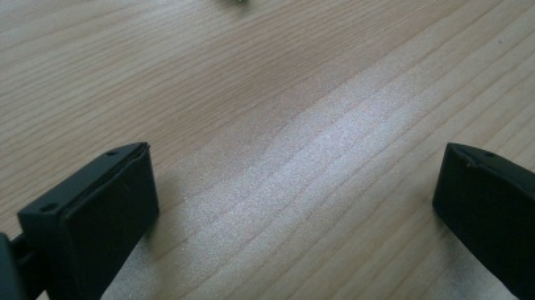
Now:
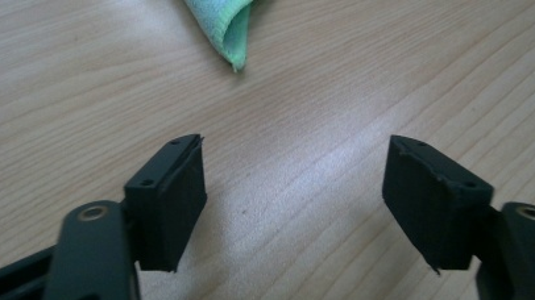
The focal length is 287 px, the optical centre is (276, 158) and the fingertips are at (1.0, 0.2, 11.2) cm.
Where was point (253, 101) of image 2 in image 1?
[259, 33]
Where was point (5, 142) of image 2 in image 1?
out of view
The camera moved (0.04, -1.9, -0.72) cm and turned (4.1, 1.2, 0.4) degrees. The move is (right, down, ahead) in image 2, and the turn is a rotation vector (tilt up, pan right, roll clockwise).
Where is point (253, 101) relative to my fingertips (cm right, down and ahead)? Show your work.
In image 1: (259, 33)
Lens distortion: small
Without the rotation = (259, 33) rotated by (-4.1, -1.2, -0.4) degrees = (253, 57)
Disparity in y = 57 - 101 = -44 px
Pixels from centre = 57 - 158 = -101 px
Depth = (focal length · move down - pixels from centre · move ahead) / disparity = (287 · (-1.9) - (-101) · (-0.72)) / (-44) = (-545.3 - 72.72) / (-44) = -618.02 / (-44) = 14.0 cm
Right of the camera = (x - centre x) · depth / focal length = (253 - 276) · 14.0 / 287 = -1.1 cm
Down from the camera = (y - centre y) · depth / focal length = (101 - 158) · 14.0 / 287 = -2.8 cm
Offset = (right, down, depth) - fingertips = (-1.1, -2.8, 14.0) - (1.0, 0.2, 11.2) = (-2.1, -3.0, 2.8) cm
Would the fingertips close on that exact spot? no
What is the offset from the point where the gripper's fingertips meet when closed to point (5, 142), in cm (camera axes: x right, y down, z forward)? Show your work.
In image 1: out of view, so can't triangulate
Depth by eye ≈ 12.3 cm
Right of the camera = (x - centre x) · depth / focal length = (5 - 276) · 12.3 / 287 = -11.6 cm
Down from the camera = (y - centre y) · depth / focal length = (142 - 158) · 12.3 / 287 = -0.7 cm
Offset = (right, down, depth) - fingertips = (-11.6, -0.7, 12.3) - (1.0, 0.2, 11.2) = (-12.6, -0.9, 1.1) cm
Would the fingertips close on that exact spot? no
